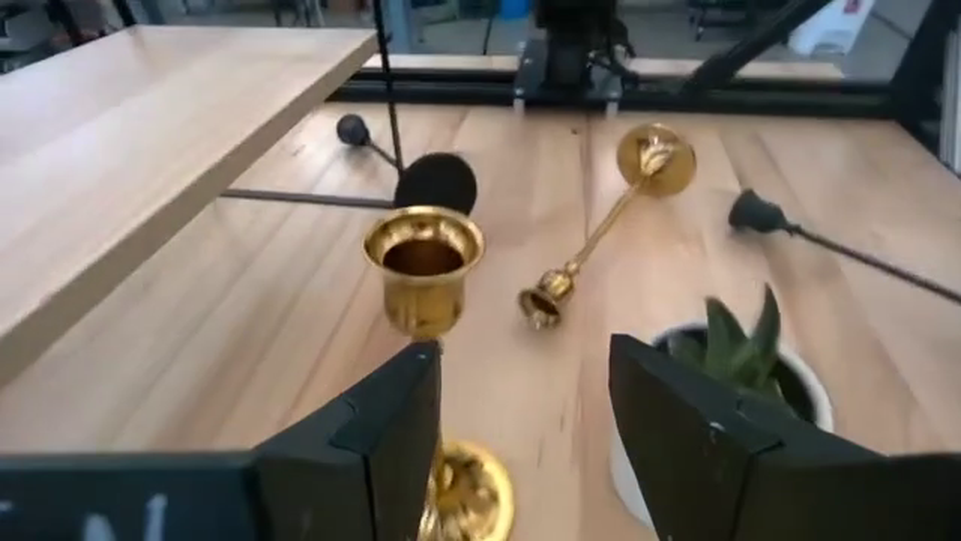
Fingertips: closer than 0.58m to the gold holder located at [655, 155]? Answer yes or no.
yes
Fingertips: closer than 0.3m to the small white pot located at [808, 376]? Answer yes or no.
yes
